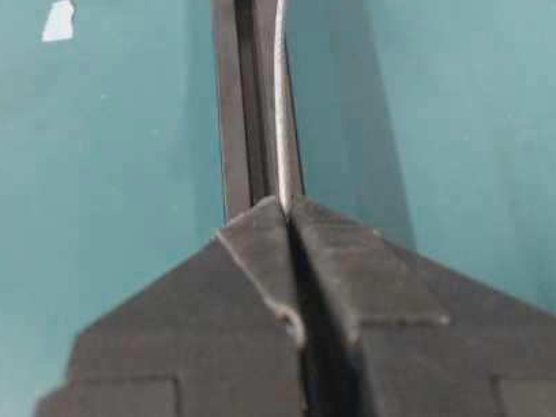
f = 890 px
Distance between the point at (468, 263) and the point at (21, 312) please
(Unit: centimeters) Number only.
12.4
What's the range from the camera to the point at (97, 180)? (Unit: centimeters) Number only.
26.7
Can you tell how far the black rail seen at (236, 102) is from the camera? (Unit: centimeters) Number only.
22.9
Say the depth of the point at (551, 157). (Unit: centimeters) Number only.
25.4
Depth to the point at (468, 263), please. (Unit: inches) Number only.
9.4
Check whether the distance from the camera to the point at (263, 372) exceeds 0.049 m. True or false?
true
